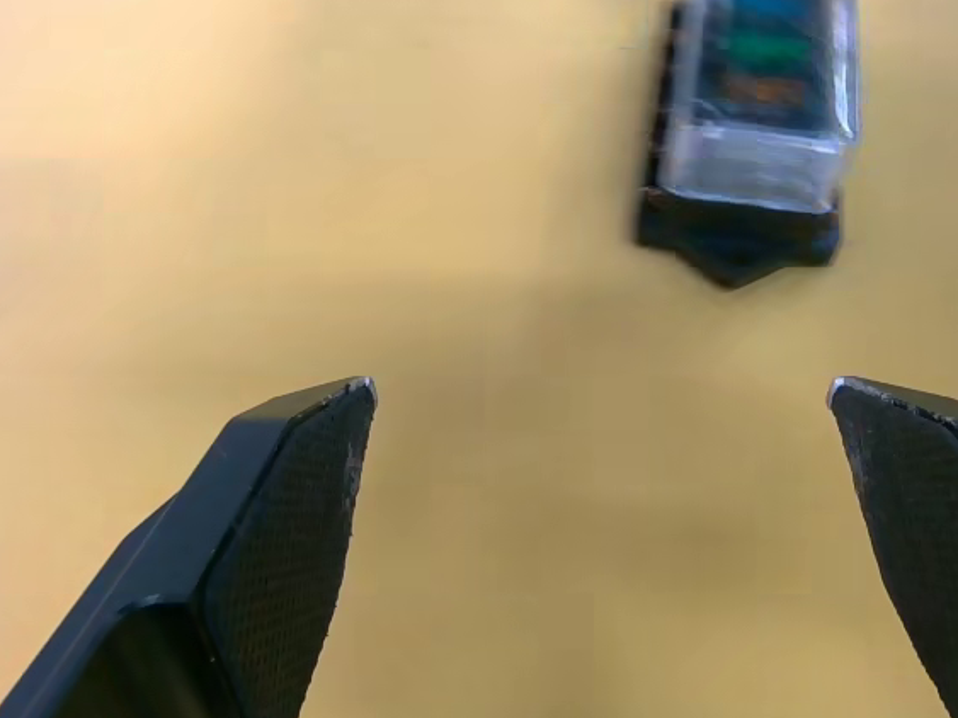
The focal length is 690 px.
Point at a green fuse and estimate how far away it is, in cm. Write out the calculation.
Position in the image: (752, 50)
Endpoints: (730, 48), (808, 54)
Apparent size = sqrt((808 - 730)^2 + (54 - 48)^2) = 78 px
Actual size: about 1.9 cm
Depth = focal length * actual size / apparent size = 690 * 1.9 / 78 = 16.8 cm
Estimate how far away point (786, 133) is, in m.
0.158
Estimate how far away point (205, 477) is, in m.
0.067
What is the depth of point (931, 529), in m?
0.078
